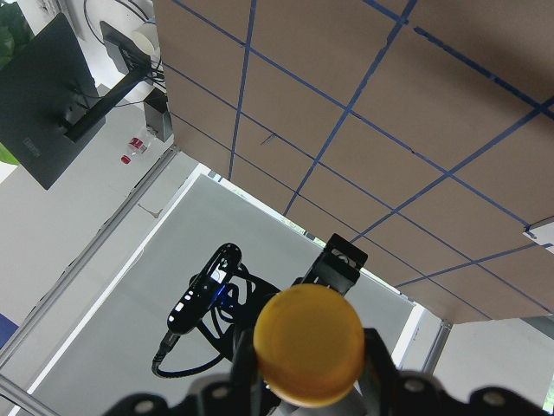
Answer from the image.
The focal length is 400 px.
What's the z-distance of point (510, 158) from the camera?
69.1 cm

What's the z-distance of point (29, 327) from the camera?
120.4 cm

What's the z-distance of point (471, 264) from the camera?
105.3 cm

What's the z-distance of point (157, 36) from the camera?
99.2 cm

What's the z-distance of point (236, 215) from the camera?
240.4 cm

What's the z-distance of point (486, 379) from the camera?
242.5 cm

